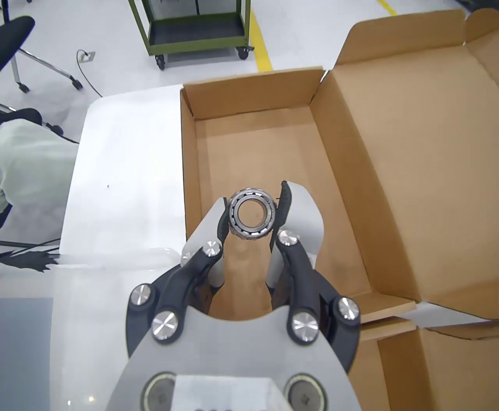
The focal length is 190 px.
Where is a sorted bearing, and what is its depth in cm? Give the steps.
Position in the image: (259, 196)
Edge pixels: (252, 188), (252, 239)
Size in the image = 239 - 188 = 51 px
Actual size ≈ 3.4 cm
Depth = focal length · actual size / size in the image = 190 · 3.4 / 51 = 12.7 cm
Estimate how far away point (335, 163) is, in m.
0.267
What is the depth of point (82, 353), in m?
0.211
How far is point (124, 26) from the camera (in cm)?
139.2
